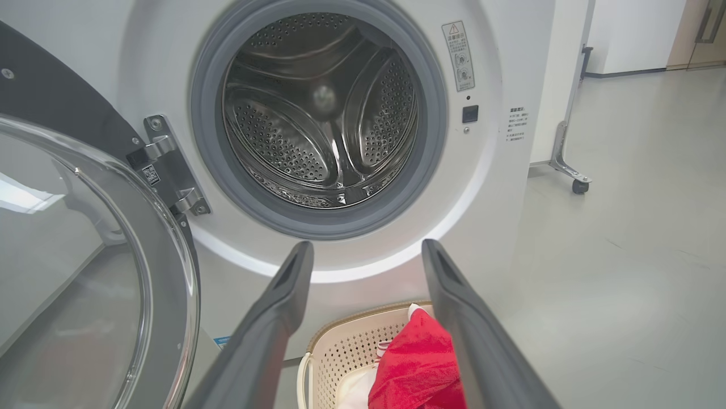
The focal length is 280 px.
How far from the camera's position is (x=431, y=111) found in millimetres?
346

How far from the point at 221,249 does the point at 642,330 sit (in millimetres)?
937

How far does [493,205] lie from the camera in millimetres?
395

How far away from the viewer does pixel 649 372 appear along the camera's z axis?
538mm

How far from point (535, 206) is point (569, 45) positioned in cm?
54.1

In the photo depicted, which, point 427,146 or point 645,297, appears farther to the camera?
point 645,297

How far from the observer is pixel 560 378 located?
1.716ft

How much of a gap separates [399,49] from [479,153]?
0.540 ft

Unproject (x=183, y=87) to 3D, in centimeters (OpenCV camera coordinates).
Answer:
(-19.9, -14.4, 29.9)

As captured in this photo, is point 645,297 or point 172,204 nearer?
point 172,204

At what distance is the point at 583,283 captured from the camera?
0.740 meters

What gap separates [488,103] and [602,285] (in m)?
0.736

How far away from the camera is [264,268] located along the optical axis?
422mm

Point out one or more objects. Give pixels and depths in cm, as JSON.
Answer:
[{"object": "cream basket", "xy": [346, 346], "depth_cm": 49.6}, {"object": "white washing machine", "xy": [498, 188], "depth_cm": 37.9}]

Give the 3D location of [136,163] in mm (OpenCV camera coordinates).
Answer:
(-232, -55, 275)

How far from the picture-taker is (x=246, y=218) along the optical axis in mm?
389

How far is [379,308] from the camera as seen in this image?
486 mm

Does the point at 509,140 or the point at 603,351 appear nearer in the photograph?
the point at 509,140
